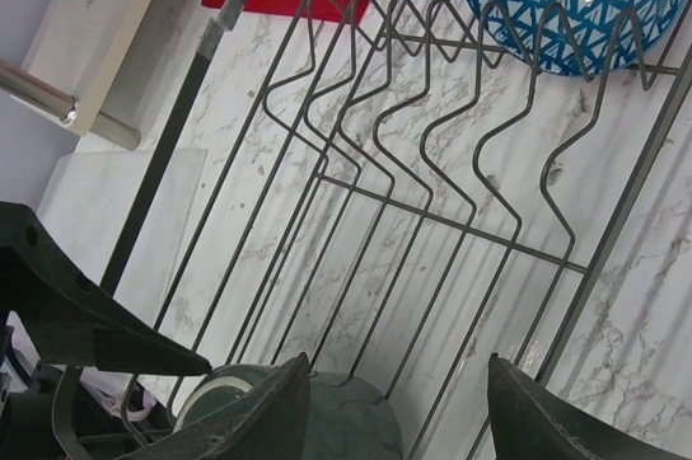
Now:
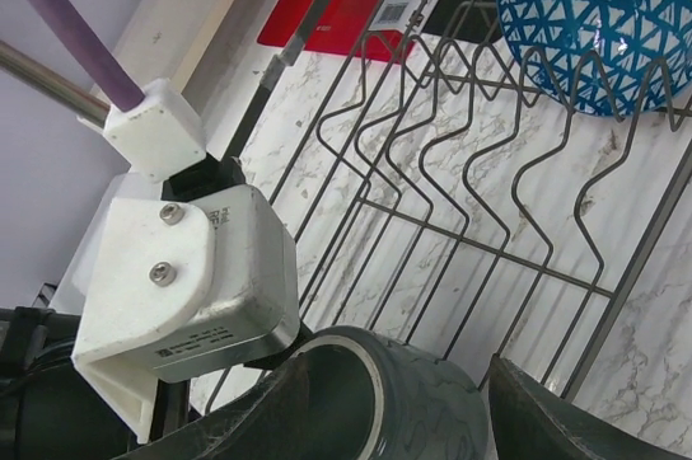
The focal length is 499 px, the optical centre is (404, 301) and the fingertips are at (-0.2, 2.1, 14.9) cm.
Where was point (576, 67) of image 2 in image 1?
[540, 22]
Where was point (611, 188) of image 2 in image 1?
[581, 154]
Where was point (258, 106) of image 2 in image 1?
[198, 75]
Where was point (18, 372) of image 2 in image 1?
out of view
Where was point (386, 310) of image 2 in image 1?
[351, 292]
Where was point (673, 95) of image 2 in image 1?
[645, 51]
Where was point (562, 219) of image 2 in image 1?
[531, 189]
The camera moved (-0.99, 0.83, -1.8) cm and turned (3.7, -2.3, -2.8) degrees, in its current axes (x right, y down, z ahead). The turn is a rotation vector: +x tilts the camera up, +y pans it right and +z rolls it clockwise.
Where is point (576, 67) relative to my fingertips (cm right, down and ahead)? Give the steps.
Match in image 1: (540, 22)
Lens distortion: small
Corrected for the turn = (540, 22) rotated by (-3.7, 2.3, 2.8) degrees = (569, 67)
Parallax in x = 569 - 576 = -7 px, too small to triangulate
Depth ≈ 29.4 cm
Right of the camera ≈ 10.3 cm
Down from the camera ≈ -13.9 cm
From the fingertips = (right, down, depth) - fingertips = (10.3, -13.9, 29.4) - (-0.2, 2.1, 14.9) = (10.5, -16.0, 14.5) cm
Would closing now pinch that exact spot? no
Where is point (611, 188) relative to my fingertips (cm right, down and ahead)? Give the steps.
Match in image 1: (581, 154)
Lens distortion: small
Corrected for the turn = (581, 154) rotated by (-3.7, 2.3, 2.8) degrees = (607, 196)
Parallax in y = 196 - 188 = 8 px, too small to triangulate
Depth ≈ 29.9 cm
Right of the camera = (x - centre x) * depth / focal length = (611 - 404) * 29.9 / 499 = 12.4 cm
Down from the camera = (y - centre y) * depth / focal length = (188 - 301) * 29.9 / 499 = -6.8 cm
From the fingertips = (right, down, depth) - fingertips = (12.4, -6.8, 29.9) - (-0.2, 2.1, 14.9) = (12.6, -8.9, 15.0) cm
Would closing now pinch that exact spot? no
